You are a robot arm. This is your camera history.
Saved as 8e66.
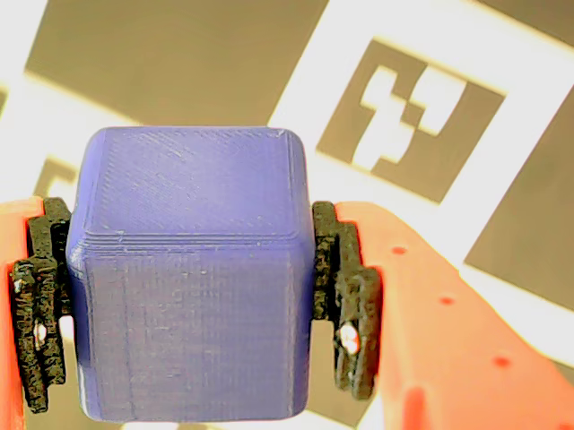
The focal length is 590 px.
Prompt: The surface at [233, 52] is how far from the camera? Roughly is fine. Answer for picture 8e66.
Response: 8 inches.

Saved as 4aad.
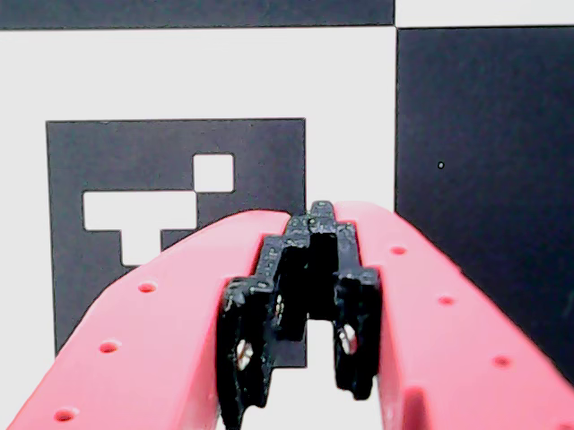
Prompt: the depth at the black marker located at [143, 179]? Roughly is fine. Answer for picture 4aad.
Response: 5 inches or so.

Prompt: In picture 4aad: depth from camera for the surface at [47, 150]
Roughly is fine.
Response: 5 inches from the camera.

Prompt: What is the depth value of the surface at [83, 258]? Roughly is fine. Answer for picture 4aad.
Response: It's roughly 5 inches from the lens.

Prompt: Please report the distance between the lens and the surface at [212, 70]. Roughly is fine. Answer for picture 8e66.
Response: Its depth is about 8 inches.

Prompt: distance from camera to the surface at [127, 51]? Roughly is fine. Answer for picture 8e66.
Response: The camera is 8 inches from the surface at [127, 51].

